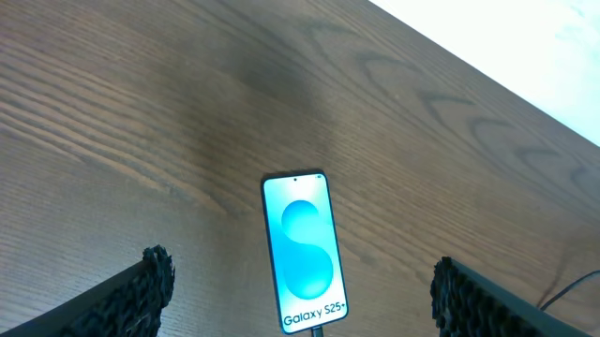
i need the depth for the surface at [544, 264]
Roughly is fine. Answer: About 46 cm.
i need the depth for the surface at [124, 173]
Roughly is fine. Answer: About 28 cm.
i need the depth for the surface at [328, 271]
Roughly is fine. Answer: About 32 cm.
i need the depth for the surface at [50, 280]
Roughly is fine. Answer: About 25 cm.
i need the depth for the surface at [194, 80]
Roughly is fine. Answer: About 32 cm.
